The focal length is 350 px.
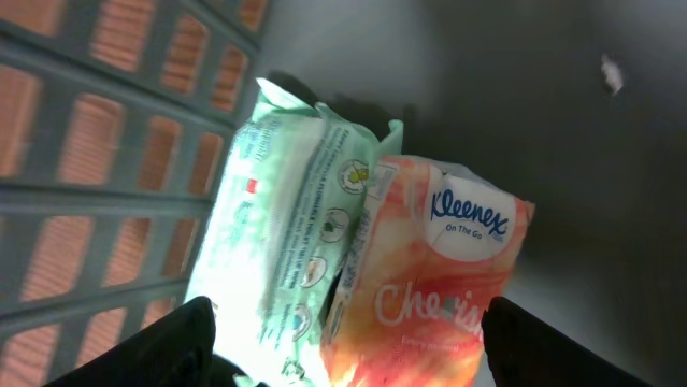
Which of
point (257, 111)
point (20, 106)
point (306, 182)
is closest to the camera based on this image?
point (20, 106)

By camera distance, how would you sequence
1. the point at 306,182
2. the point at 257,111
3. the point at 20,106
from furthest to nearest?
the point at 257,111 → the point at 306,182 → the point at 20,106

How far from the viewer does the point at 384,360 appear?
0.10 meters

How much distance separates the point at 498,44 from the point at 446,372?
12.4 cm

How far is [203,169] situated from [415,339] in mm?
102

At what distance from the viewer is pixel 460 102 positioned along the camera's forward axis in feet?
0.47

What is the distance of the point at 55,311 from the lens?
0.11 meters

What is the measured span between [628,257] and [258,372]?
0.473 feet

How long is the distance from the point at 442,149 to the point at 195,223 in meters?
0.11

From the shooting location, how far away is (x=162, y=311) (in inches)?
5.74

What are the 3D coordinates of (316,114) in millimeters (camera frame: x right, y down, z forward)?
(-11, -31, 139)

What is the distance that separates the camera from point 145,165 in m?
0.12

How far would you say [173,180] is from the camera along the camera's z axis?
0.426ft

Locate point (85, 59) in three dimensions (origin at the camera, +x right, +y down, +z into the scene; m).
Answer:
(-0.068, -0.035, 0.091)

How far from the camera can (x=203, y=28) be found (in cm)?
12.1

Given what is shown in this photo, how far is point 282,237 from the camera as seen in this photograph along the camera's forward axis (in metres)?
0.13

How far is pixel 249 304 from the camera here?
5.08 inches

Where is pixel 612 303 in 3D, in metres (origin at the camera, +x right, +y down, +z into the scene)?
(0.099, 0.041, 0.127)

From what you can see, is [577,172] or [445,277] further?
[577,172]

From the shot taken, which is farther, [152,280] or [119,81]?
[152,280]

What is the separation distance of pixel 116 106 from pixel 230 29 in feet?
0.17

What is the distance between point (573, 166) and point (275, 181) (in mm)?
113
